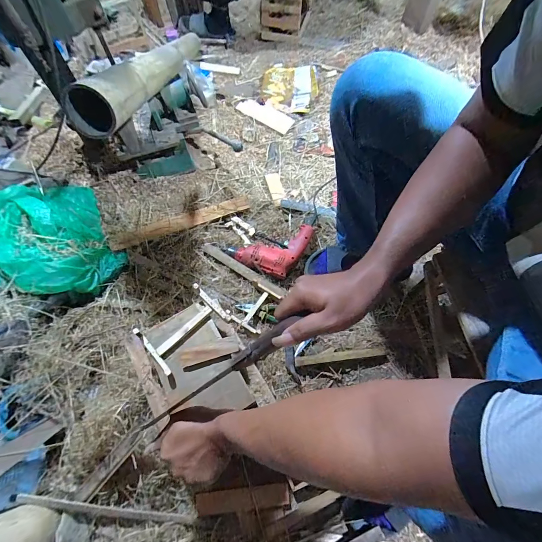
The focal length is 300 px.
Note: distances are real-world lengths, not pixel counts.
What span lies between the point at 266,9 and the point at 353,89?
1373 millimetres

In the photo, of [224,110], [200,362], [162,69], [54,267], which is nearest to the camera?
[200,362]

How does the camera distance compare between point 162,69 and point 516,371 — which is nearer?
point 516,371

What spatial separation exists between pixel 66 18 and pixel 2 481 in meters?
0.931

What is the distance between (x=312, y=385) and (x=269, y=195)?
22.97 inches

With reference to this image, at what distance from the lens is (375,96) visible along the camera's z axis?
443mm

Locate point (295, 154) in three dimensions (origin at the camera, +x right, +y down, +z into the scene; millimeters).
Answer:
(89, -416, 1058)

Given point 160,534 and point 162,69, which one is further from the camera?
point 162,69

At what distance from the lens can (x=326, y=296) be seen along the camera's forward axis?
1.106ft

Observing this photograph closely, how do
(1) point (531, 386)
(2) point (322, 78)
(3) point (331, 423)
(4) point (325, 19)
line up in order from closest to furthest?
(1) point (531, 386) → (3) point (331, 423) → (2) point (322, 78) → (4) point (325, 19)

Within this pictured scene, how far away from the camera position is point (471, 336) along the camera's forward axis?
57.2 centimetres

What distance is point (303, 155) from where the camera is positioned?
1059 mm

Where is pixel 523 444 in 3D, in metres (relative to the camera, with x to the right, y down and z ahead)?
(0.148, 0.101, 0.173)

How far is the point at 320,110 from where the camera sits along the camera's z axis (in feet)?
3.896

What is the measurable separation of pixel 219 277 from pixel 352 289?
20.45 inches

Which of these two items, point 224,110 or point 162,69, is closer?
point 162,69

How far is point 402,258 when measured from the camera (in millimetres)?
349

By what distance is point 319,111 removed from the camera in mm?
1185

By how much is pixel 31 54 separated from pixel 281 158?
0.688m

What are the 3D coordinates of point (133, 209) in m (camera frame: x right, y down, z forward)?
(-0.404, -0.180, 0.869)

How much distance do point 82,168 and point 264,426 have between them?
3.055ft

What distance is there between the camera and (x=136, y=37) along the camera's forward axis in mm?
1411

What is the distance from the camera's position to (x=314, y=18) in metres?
1.520
